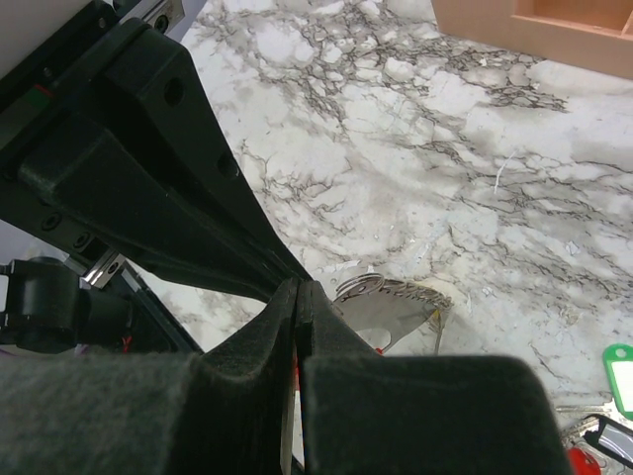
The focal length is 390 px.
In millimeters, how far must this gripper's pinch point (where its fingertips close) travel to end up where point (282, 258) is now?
14

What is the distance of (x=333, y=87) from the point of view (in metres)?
0.438

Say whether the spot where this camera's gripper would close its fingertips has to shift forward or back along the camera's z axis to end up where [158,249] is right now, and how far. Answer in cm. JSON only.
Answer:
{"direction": "back", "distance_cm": 2.8}

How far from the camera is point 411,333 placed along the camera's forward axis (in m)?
0.325

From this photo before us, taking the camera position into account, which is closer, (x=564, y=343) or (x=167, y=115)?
(x=167, y=115)

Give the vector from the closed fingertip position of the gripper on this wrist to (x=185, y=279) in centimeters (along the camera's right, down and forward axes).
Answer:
(-5.4, 0.0, 2.9)

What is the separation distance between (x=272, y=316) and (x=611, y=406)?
0.269 metres

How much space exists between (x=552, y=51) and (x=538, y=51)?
0.042 ft

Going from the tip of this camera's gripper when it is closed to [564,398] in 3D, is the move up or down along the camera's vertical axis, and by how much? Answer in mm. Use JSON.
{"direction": "down", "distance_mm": 92}

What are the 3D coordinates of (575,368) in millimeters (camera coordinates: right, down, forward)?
(179, 90, 268)

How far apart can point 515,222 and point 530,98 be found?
11.3cm

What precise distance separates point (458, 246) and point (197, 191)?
0.837 feet

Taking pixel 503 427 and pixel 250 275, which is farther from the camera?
pixel 250 275

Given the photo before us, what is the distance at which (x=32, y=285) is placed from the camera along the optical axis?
368 mm

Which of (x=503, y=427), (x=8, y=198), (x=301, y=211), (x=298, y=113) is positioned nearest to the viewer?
(x=503, y=427)

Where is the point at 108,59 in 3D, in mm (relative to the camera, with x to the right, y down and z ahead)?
(-54, -46, 99)

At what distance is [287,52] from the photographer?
488 millimetres

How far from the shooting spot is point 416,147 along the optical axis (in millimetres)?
370

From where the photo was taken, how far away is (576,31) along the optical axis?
292mm

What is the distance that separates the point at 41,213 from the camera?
10.7cm

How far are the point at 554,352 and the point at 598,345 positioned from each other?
0.028 meters

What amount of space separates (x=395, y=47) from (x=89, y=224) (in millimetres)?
398

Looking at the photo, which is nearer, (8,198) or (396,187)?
(8,198)

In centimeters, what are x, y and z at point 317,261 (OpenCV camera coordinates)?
(0.0, 2.2, 38.6)

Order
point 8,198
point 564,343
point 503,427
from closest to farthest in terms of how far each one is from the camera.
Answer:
point 503,427 < point 8,198 < point 564,343

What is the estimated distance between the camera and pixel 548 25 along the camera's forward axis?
0.303 m

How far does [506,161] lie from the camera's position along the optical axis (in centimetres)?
32.8
